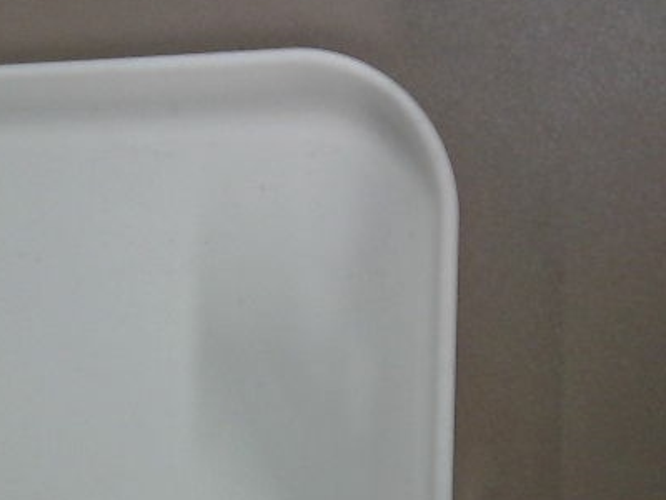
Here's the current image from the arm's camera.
Estimate the camera's range to the point at (97, 344). I need it in millimeters. Don't use digits.
One hundred eighty-one millimetres.

How far away from the viewer does the point at (591, 324) sit, in millimeters? Don't use digits.
One hundred fifty-five millimetres.

distance camera the point at (418, 139)
I need it in millimeters. Don't use digits.
One hundred sixty-two millimetres.

Checking: how far is the point at (42, 54) from my camera right now, in millimeters? Don't use digits.
One hundred ninety-four millimetres.

What is the distance between the point at (418, 139) and the point at (97, 344), measured point to point, in millimeters? Don't use digits.
Eighty-eight millimetres.

How far does the point at (200, 447) lie from the point of view of this shot, in millimeters? Don't use digits.
One hundred seventy-four millimetres.

Is the point at (208, 279) out past 400 millimetres from the camera? Write 1 for yes and 0 for no.
0

